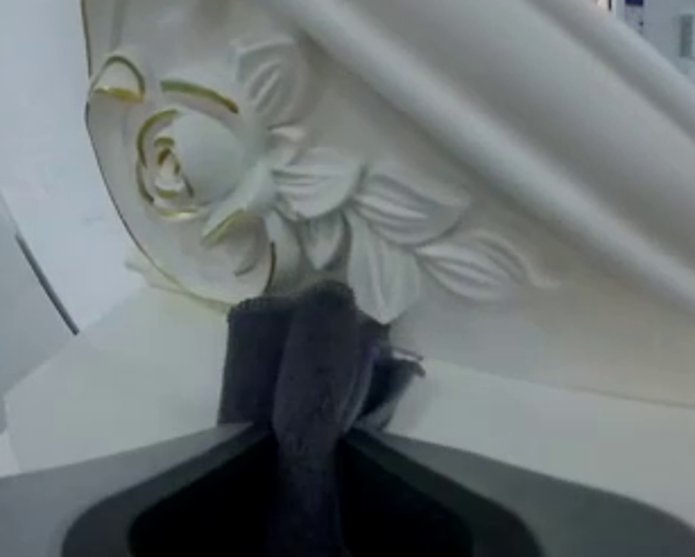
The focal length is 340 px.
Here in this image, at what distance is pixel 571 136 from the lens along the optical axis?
2.70 inches

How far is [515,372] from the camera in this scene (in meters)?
0.14

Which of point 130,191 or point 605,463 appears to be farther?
point 130,191

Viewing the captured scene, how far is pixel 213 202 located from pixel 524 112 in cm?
10.4

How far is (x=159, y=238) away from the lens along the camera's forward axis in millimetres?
174

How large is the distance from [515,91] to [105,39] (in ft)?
0.55

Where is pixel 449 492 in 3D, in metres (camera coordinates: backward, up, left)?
(-0.069, -0.047, -0.023)

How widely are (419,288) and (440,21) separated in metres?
0.09

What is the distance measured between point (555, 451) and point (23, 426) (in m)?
0.27

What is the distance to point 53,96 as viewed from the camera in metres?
0.20

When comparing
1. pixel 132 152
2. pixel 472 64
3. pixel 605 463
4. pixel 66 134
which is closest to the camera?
pixel 472 64

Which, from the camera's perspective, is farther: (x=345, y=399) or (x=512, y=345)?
(x=512, y=345)

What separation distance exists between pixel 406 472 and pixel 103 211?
0.33 m

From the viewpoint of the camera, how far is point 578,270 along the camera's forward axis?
9.9 centimetres

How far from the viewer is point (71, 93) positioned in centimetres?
19.5

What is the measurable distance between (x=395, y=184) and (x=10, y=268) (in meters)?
0.69

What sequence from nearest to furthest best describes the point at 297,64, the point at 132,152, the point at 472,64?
the point at 472,64, the point at 297,64, the point at 132,152

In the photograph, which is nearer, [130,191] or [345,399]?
[345,399]

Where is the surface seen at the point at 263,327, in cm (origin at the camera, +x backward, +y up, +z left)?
(-11.7, -1.7, 2.9)

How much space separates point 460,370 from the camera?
0.485ft

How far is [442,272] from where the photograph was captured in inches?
4.81

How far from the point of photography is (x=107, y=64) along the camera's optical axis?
0.12 meters

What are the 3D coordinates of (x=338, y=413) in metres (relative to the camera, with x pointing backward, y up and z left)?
(-0.104, -0.042, 0.002)
